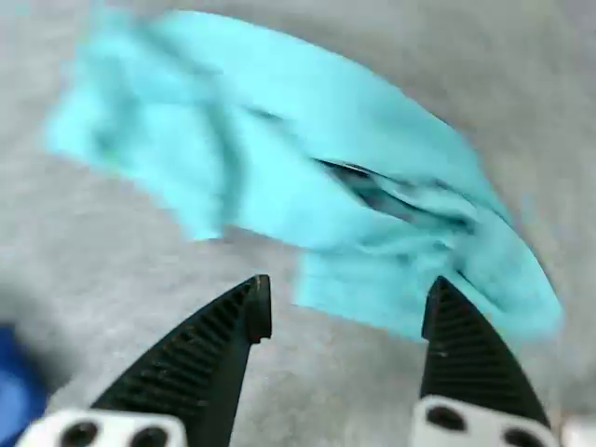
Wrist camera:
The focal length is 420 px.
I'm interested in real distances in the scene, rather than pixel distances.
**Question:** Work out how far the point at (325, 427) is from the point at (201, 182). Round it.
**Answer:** 19 cm

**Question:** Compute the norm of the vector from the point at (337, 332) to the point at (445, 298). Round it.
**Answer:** 18 cm

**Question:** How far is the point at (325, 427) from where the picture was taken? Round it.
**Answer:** 29 cm

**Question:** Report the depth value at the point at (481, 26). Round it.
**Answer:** 28 cm

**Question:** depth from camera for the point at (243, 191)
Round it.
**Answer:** 25 cm

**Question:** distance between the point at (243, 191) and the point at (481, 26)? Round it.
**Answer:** 19 cm

